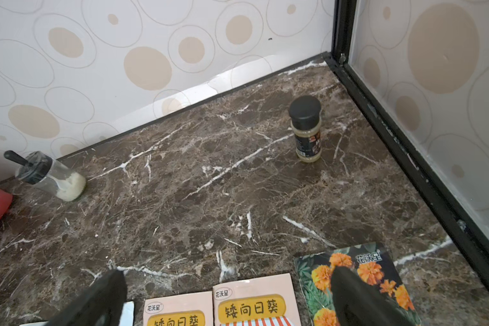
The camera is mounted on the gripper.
<question>What lateral correction lines the TCP up with the black cap at (x=305, y=109)?</question>
<answer>right by 4.0 inches</answer>
<question>As seen by the hand camera, should the hand move up or down to line up on the black cap at (x=305, y=109)?</question>
<answer>up</answer>
<question>Estimate how much forward motion is left before the fingertips come level with the black cap at (x=305, y=109).</question>
<answer>8.5 inches</answer>
